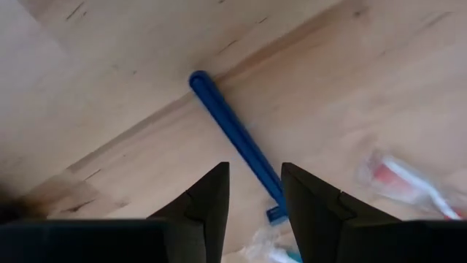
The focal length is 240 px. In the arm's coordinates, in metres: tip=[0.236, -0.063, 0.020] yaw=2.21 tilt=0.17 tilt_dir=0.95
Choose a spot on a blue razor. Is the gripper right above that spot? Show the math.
Blue razor: at (235, 140)
Spot straight below the gripper: (250, 143)
Offset right in the picture ≈ -0.008 m
Offset up in the picture ≈ 0.002 m
Picture right, in the arm's axes = (cos(yaw), sin(yaw)) = (cos(2.21), sin(2.21)) = (-0.597, 0.803)
Picture up, in the arm's axes = (-sin(yaw), cos(yaw)) = (-0.803, -0.597)
Move = offset right × picture right + offset up × picture up = -0.008 × (-0.597, 0.803) + 0.002 × (-0.803, -0.597) = (0.003, -0.008) m
New position = tip + move = (0.236, -0.063) + (0.003, -0.008) = (0.239, -0.071) m
Length of the move = √(0.003² + (-0.008)²) = 0.009 m
Lined up (within 0.02 m)? 0.009 < 0.02, so yes
